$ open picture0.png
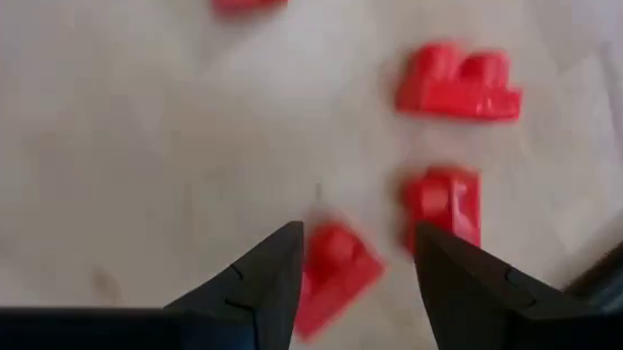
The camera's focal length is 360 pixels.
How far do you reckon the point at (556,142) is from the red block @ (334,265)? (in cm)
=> 18.7 centimetres
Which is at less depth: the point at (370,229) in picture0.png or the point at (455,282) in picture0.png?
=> the point at (455,282) in picture0.png
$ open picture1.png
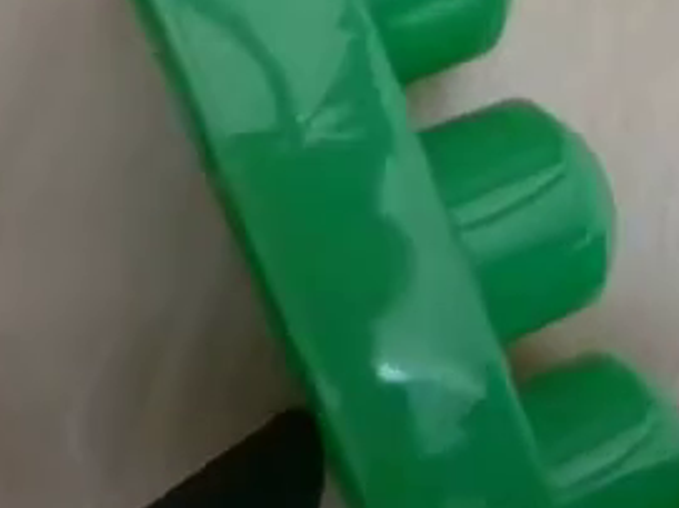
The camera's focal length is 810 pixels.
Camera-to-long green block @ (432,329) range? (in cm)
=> 7.5 centimetres
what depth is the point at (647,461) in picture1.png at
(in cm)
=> 8.3 centimetres
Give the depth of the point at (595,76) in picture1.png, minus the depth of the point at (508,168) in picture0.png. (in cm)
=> -14.7 centimetres
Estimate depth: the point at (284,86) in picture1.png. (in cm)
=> 7.2 centimetres
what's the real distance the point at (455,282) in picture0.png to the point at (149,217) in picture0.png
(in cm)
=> 17.4 centimetres
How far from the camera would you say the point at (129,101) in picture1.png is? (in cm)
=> 9.7 centimetres
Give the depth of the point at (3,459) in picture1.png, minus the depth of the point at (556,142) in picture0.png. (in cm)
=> -15.0 centimetres
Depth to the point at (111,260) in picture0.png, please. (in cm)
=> 20.3 centimetres
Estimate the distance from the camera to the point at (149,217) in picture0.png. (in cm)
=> 20.2 centimetres
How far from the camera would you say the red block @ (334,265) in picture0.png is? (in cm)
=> 20.3 centimetres
